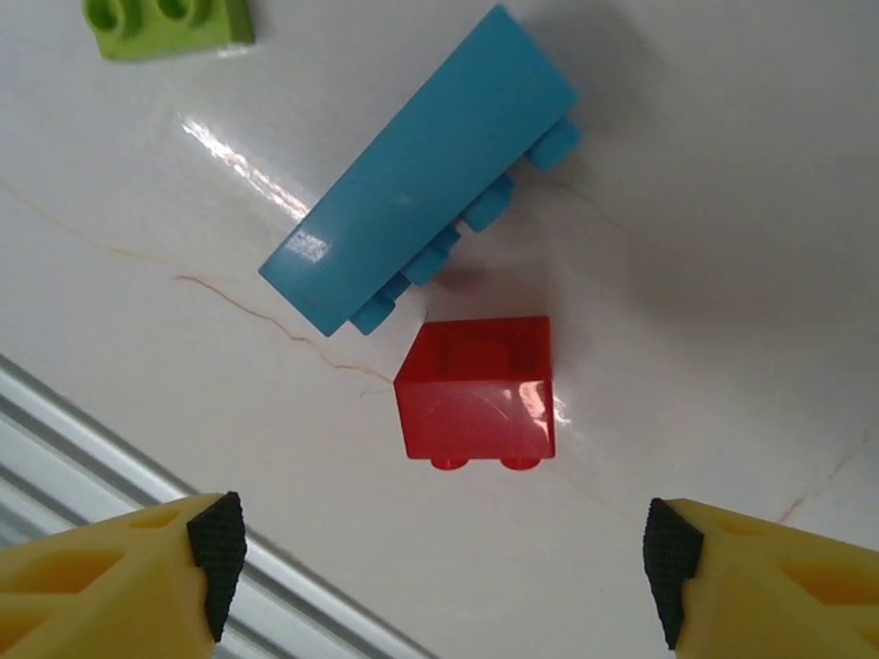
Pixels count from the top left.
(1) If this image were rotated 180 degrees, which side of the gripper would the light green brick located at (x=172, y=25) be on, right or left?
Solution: Right.
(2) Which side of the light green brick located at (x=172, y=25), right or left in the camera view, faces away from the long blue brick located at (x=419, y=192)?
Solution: Left.
